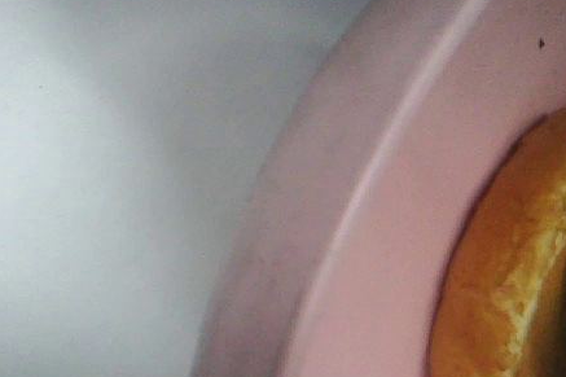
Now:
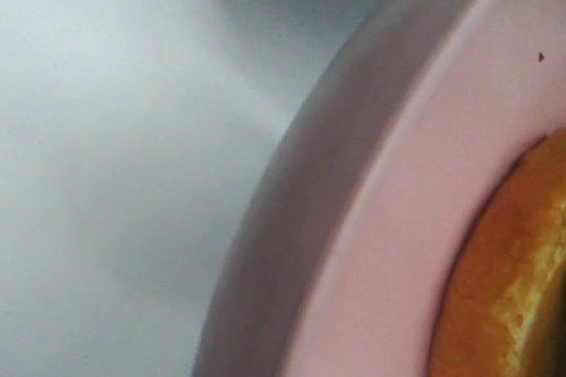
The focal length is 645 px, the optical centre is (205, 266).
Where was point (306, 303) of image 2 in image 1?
moved
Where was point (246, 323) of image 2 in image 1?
moved
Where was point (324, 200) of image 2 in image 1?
moved
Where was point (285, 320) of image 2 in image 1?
moved
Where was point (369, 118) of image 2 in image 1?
moved
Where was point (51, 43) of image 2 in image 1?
out of view
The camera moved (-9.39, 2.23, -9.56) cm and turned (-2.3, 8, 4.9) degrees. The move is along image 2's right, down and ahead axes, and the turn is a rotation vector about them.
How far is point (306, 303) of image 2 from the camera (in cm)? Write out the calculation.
In image 1: it moved, so can't triangulate
Depth ≈ 7.6 cm
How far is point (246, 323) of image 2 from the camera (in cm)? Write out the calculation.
In image 1: it moved, so can't triangulate
Depth ≈ 8.2 cm
